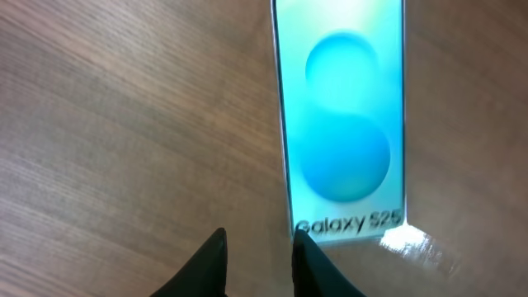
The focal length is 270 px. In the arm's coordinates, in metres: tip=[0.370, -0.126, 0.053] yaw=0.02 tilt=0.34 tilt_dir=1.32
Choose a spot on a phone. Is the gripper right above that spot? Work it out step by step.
Phone: at (340, 36)
Going straight down, the gripper lands at: (252, 191)
Error right in the image ~ 0.046 m
Error up in the image ~ 0.087 m
Image right, in the arm's axes = (cos(yaw), sin(yaw)) = (cos(0.02), sin(0.02)) = (1.000, 0.020)
Image up, in the arm's axes = (-sin(yaw), cos(yaw)) = (-0.020, 1.000)
Move = error right * image right + error up * image up = 0.046 * (1.000, 0.020) + 0.087 * (-0.020, 1.000) = (0.044, 0.088) m
Target = tip + move = (0.370, -0.126) + (0.044, 0.088) = (0.414, -0.038) m
Distance to move = sqrt(0.044**2 + 0.088**2) = 0.098 m
Lined up (within 0.02 m)? 0.098 >= 0.02, so no
